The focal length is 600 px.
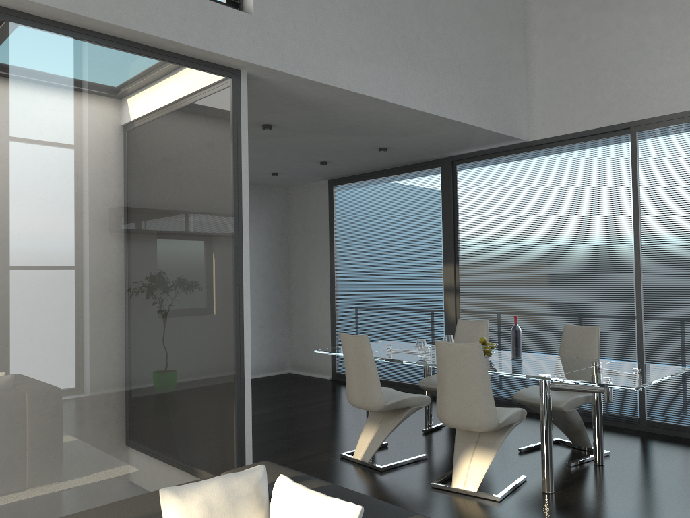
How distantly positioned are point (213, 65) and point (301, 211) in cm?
493

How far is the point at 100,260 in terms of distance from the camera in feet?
10.3

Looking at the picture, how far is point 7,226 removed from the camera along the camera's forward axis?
284cm

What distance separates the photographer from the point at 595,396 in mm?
4289

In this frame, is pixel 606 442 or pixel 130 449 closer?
pixel 130 449

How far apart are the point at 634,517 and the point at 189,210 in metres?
3.08

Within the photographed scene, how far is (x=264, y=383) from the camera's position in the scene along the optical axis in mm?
7848

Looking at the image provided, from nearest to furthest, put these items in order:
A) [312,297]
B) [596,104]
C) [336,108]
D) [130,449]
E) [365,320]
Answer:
[130,449], [336,108], [596,104], [365,320], [312,297]

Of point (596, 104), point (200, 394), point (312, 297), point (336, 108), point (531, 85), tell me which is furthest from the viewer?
point (312, 297)

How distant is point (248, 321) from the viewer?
12.4 feet

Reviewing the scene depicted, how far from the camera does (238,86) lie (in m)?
3.78

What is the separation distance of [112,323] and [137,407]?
0.49 meters

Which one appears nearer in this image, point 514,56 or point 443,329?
point 514,56

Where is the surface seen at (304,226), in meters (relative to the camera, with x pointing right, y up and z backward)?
(-0.57, 0.46, -8.49)

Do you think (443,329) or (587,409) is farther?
(443,329)

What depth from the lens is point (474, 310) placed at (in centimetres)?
646

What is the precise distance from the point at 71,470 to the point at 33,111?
70.7 inches

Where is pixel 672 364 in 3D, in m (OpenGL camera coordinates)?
(2.75, -0.88, -5.01)

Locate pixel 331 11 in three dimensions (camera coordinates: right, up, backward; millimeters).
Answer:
(-91, 1721, -4153)

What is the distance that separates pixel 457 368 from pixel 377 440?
40.9 inches

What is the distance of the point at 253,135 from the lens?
18.1ft

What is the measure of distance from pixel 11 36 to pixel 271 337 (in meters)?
6.07

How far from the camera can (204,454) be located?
3.53 meters
